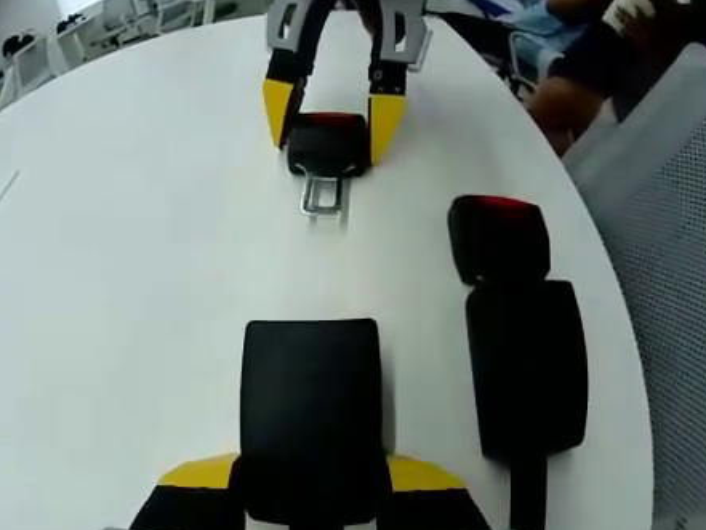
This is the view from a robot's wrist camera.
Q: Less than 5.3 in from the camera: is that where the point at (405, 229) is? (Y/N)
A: N
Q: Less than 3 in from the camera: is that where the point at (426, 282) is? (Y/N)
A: N
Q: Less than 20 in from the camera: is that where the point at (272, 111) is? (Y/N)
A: Y
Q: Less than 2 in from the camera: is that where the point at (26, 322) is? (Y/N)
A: N
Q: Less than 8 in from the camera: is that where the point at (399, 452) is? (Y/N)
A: Y
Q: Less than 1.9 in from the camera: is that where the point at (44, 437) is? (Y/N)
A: N
